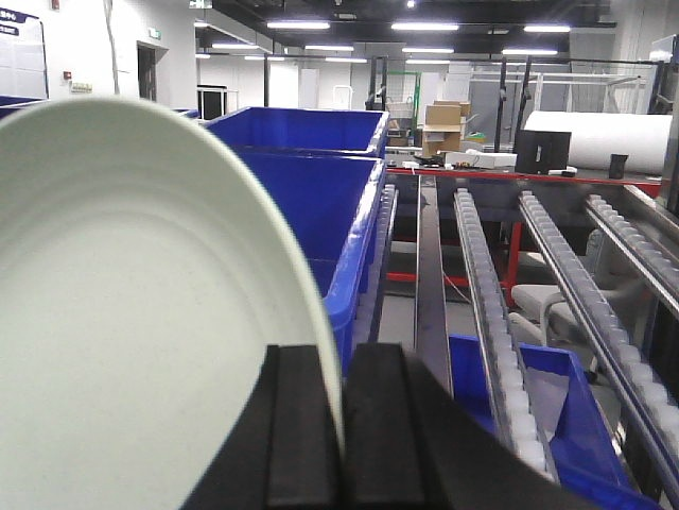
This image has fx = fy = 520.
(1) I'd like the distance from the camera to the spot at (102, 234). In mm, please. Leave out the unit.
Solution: 188
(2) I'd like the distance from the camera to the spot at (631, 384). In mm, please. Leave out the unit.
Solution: 594
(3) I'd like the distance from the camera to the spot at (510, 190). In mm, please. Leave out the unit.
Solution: 1254
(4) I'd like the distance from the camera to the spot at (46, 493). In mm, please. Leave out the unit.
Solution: 186
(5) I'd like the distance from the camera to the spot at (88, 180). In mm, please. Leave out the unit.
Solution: 185
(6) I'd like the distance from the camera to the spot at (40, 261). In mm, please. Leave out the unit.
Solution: 194
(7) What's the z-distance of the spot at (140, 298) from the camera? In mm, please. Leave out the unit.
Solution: 182
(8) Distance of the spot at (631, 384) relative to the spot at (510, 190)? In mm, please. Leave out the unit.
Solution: 720
